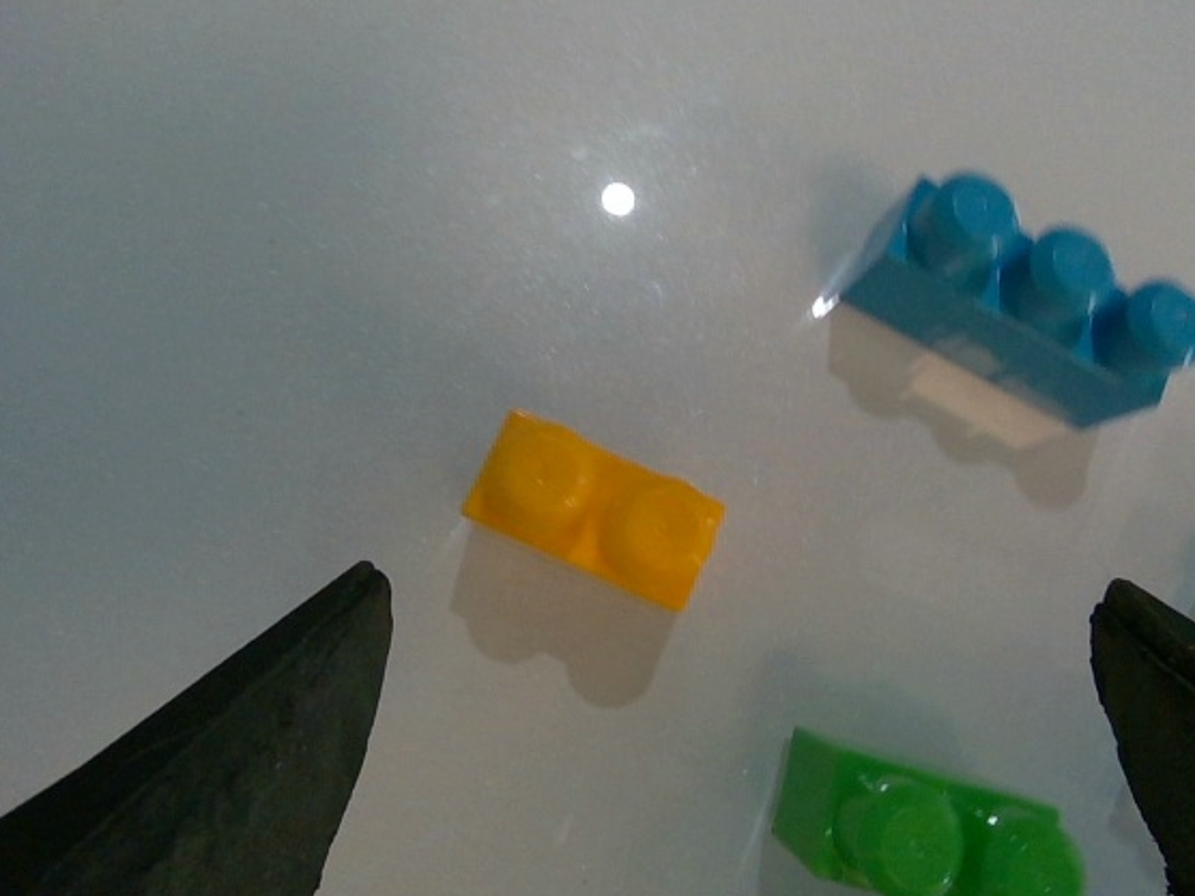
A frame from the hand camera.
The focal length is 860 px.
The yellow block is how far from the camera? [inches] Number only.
7.9
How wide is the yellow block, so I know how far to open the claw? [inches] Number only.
1.2
